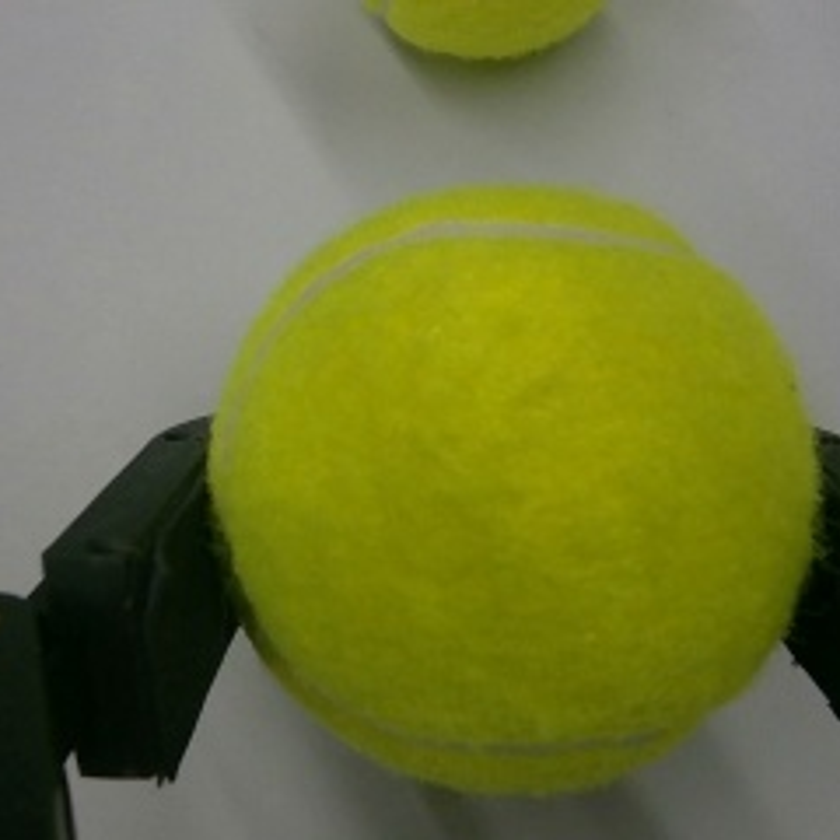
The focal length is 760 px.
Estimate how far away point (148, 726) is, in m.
0.068
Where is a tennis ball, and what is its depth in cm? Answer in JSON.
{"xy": [516, 456], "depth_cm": 6.2}
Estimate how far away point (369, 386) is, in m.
0.065
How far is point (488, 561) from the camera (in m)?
0.062
